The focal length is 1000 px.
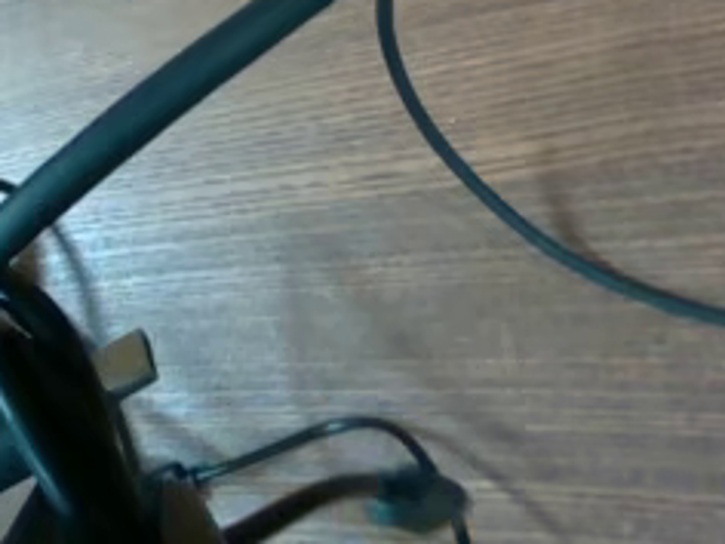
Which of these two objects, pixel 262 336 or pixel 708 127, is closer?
pixel 708 127

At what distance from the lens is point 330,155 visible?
0.32 metres

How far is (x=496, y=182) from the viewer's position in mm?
303

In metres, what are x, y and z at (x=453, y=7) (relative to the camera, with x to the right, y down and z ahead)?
(0.027, -0.081, 0.313)

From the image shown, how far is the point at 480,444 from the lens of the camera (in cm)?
29.5

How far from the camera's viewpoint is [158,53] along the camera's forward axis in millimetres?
345

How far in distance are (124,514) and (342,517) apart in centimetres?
22.5

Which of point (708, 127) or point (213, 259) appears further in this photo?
point (213, 259)

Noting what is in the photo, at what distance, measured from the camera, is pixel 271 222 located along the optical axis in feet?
1.06

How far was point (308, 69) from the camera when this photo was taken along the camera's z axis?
0.33 m

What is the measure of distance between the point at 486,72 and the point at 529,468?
0.11 metres

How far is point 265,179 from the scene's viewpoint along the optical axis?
0.33 meters

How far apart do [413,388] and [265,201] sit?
0.07 metres

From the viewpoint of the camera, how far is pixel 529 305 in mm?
296

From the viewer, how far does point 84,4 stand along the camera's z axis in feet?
1.18

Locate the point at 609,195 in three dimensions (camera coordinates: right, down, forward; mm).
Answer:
(65, -22, 293)

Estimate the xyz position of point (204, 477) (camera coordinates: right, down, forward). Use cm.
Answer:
(-5.0, 6.5, 32.0)

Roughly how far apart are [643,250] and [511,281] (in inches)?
1.36

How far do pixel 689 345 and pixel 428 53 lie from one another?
109mm

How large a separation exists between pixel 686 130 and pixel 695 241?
1.17 inches
